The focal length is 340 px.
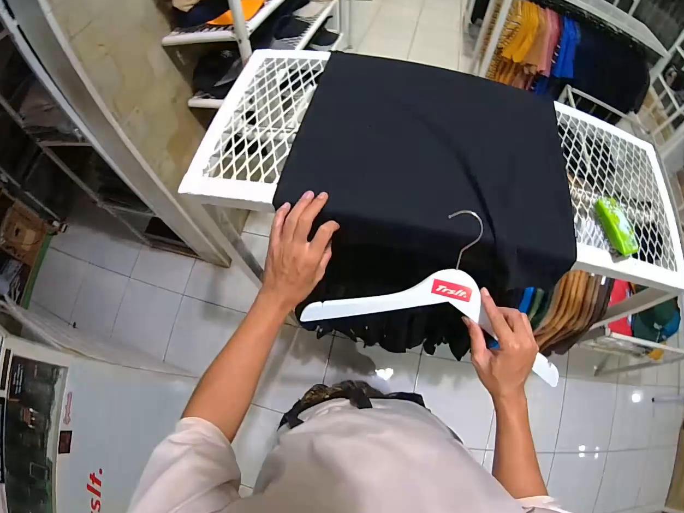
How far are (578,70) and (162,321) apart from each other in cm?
246.6

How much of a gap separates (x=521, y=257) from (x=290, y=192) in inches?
14.07

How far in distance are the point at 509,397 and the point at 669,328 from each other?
1123 mm

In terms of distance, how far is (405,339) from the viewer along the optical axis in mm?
854

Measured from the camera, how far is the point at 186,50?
2.665 ft

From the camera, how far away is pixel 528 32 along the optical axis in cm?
116.5

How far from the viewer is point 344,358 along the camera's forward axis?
1446 millimetres

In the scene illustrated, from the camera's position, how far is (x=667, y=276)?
42.1cm

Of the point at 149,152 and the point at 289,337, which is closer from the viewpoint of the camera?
the point at 149,152

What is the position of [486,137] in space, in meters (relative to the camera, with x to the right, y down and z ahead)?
(0.242, -0.207, 0.513)

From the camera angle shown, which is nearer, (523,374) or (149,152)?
(523,374)

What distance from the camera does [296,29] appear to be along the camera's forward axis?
1113mm

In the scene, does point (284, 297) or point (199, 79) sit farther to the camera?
point (199, 79)

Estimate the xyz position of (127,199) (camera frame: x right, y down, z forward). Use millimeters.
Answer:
(-990, -269, 1308)

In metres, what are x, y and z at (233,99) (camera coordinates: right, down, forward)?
(-0.214, -0.304, 0.579)

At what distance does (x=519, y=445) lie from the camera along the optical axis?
36.3 cm

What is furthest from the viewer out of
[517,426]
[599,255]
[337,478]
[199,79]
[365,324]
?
[199,79]

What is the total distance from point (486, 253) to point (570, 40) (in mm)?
1560

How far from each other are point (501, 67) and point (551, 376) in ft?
5.658

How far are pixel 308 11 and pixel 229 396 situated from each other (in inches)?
56.11

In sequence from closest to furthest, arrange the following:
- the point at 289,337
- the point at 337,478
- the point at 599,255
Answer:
the point at 337,478, the point at 599,255, the point at 289,337

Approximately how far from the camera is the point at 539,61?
1.265 metres

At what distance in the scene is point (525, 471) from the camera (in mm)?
340
